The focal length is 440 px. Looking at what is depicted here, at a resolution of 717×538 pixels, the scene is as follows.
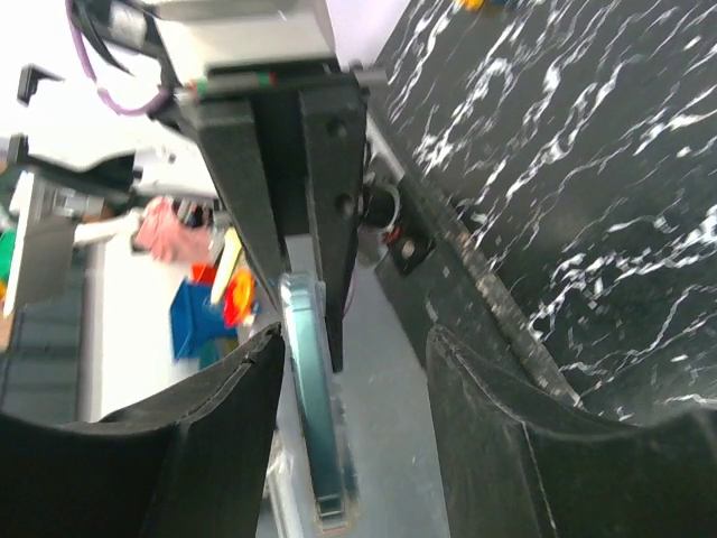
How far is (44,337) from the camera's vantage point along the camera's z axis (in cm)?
211.9

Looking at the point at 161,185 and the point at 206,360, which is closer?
the point at 161,185

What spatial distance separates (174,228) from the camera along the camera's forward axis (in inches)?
54.54

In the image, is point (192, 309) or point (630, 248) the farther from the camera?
point (192, 309)

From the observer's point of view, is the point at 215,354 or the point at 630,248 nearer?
the point at 630,248

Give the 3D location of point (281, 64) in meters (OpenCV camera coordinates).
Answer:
(-0.028, -0.077, 0.161)

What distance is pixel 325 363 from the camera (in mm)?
124

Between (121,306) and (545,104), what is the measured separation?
253.8cm

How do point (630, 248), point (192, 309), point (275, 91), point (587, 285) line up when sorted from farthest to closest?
point (192, 309)
point (587, 285)
point (630, 248)
point (275, 91)

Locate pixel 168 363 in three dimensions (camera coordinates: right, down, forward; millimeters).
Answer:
(-1041, 493, 2389)

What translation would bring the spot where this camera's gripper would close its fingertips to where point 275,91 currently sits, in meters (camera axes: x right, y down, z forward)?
(-0.029, -0.086, 0.009)

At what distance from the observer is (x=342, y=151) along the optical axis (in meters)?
0.167

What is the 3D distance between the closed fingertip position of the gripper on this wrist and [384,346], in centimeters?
47.0

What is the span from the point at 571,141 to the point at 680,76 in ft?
0.311

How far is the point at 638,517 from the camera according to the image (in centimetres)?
4.3

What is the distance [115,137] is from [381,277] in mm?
371

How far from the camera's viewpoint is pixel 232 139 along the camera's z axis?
0.157 m

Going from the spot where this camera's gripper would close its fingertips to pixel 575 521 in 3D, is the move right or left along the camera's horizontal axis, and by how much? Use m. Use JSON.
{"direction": "right", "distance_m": 0.029}

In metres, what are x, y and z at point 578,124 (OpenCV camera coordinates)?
(0.213, -0.144, 0.422)

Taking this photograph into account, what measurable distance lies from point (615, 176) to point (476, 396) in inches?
15.01

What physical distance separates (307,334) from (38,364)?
2.448 metres

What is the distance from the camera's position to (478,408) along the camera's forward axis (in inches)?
3.34

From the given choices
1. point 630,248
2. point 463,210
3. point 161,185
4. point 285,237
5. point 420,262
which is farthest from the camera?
point 420,262

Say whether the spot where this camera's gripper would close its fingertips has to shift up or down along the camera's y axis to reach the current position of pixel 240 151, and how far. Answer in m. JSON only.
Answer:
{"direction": "up", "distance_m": 0.064}

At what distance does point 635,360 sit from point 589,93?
251 millimetres

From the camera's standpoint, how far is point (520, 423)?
2.64 inches

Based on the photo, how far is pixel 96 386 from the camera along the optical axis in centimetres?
211.6
